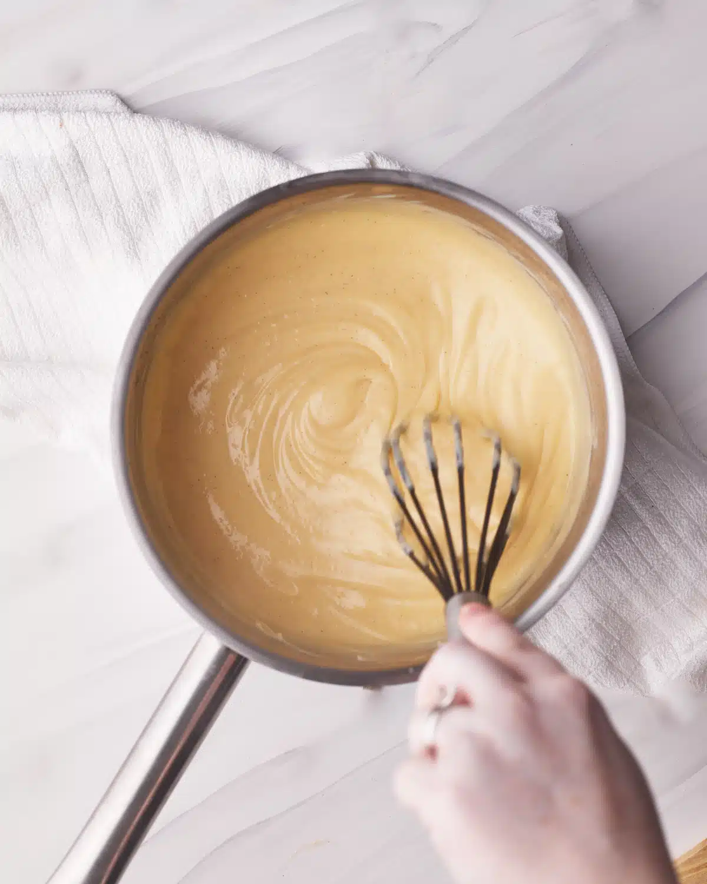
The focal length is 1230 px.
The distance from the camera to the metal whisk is 49.9 cm.
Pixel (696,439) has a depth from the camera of 53.7 cm.
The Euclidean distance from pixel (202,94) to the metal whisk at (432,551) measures 22.1 cm.
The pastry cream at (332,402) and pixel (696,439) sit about 16.4 cm from each other.
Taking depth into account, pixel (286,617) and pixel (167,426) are 9.1 cm apart.
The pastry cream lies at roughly 49.7 cm from the camera.
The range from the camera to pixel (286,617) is 50.1 cm.
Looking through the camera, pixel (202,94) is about 53.2 cm away.
